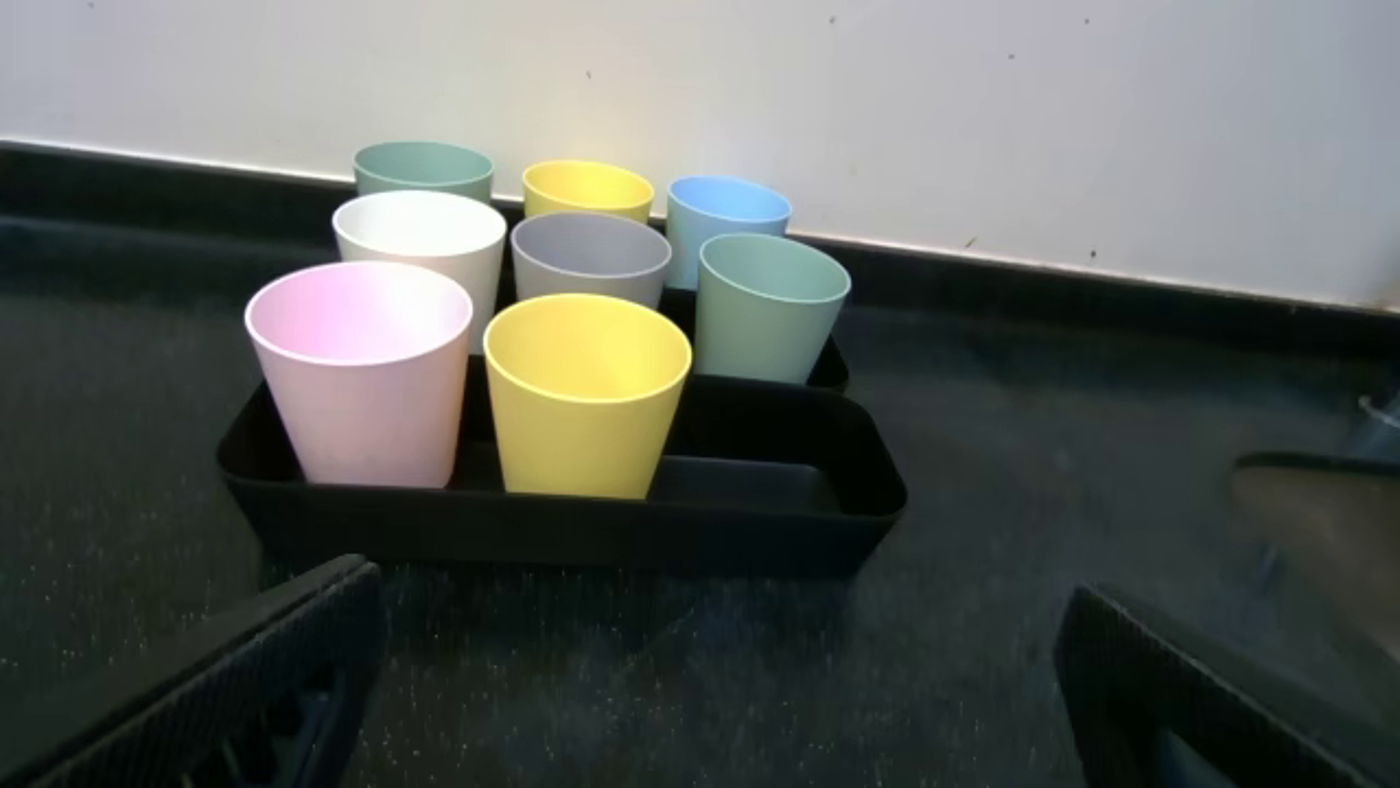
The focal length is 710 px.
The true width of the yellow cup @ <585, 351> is 6.6 centimeters.
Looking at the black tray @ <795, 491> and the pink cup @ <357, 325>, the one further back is the black tray.
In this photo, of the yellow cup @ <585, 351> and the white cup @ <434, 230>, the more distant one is the white cup.
